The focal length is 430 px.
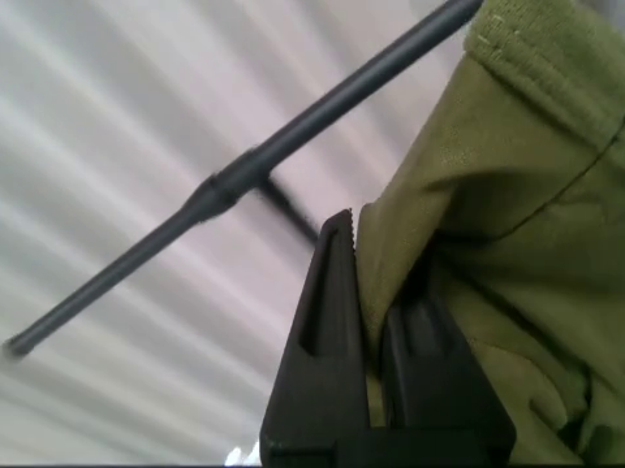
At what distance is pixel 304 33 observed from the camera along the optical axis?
0.942 m

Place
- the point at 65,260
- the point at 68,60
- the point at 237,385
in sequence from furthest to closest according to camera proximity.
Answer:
the point at 237,385
the point at 65,260
the point at 68,60

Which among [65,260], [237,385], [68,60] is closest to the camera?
[68,60]

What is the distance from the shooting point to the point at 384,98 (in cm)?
104.0

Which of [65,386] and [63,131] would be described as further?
[65,386]

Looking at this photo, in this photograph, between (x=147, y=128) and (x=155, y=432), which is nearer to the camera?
(x=147, y=128)

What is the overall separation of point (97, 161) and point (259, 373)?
0.872 meters

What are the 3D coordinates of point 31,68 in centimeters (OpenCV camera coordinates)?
(-59.4, -35.2, 90.3)

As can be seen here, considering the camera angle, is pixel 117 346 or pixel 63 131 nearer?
pixel 63 131

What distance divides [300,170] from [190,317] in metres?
0.577

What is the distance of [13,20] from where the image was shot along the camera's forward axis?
0.858 metres

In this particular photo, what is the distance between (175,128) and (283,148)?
70.5 cm

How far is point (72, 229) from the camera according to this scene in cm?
110.6

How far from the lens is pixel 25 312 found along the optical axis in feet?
3.958

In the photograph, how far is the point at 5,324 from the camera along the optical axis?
121.6 cm

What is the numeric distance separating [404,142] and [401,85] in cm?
14.9

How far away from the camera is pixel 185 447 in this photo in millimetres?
1613

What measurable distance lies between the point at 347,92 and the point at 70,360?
1.331 meters

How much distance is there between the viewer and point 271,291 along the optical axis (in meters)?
1.300

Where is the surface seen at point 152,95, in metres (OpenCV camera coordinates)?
(-0.360, -0.313, 0.963)

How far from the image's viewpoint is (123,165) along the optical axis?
1.029m

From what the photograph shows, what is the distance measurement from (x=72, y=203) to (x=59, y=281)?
25.4cm

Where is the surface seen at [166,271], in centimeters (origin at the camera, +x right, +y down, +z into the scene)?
(-41.8, 10.6, 121.8)
